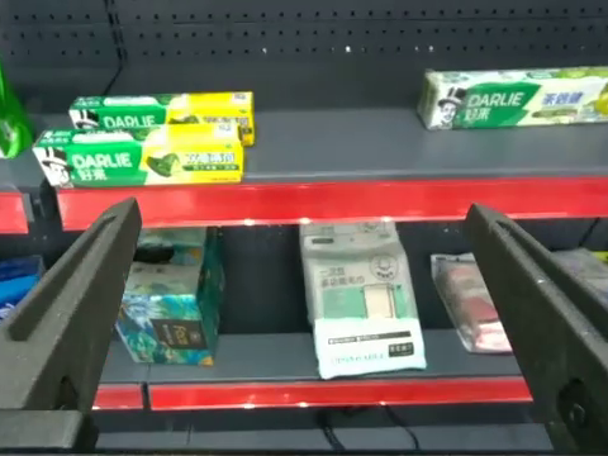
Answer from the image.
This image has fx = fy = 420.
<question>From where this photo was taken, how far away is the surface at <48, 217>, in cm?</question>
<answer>35.2 cm</answer>
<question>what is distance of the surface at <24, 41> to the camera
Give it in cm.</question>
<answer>52.8 cm</answer>
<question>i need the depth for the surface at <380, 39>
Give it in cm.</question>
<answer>57.5 cm</answer>
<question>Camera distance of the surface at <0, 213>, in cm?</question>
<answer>34.4 cm</answer>
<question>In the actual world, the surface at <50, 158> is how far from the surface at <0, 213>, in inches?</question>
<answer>3.0 in</answer>
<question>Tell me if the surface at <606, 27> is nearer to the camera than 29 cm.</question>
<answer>No</answer>
